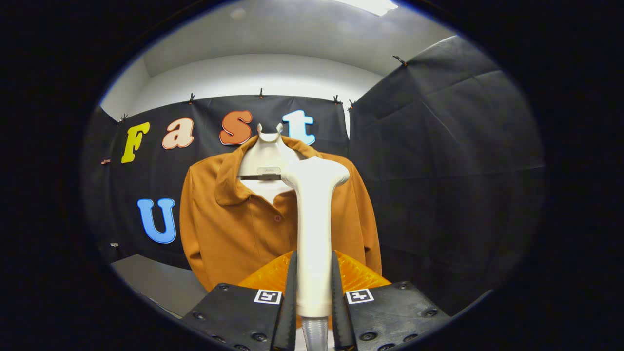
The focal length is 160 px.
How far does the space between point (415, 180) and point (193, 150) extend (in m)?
1.192

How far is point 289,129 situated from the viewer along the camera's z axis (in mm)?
982

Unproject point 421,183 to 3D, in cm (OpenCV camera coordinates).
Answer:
(46.0, 0.5, 57.9)

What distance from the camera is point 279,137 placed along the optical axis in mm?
364

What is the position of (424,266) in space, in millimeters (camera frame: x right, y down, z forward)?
(479, 424, 478)

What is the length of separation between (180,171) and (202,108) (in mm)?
500

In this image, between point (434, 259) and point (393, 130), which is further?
point (393, 130)

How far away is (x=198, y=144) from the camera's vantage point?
2.443ft

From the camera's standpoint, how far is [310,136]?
103.6 centimetres

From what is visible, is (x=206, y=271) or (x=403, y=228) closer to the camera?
(x=206, y=271)

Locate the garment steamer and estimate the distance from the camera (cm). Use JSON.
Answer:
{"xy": [314, 229], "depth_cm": 12.9}

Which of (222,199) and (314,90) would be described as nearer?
(222,199)

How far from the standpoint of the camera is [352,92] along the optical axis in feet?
4.216

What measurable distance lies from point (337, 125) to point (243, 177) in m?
1.024

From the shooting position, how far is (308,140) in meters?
1.026

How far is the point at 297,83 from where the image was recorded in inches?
42.68

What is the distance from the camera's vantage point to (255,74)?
3.123ft

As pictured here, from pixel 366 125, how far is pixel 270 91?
75.7 cm

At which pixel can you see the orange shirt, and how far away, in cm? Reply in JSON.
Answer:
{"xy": [229, 229], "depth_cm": 27.7}

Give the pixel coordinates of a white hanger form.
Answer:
(265, 156)
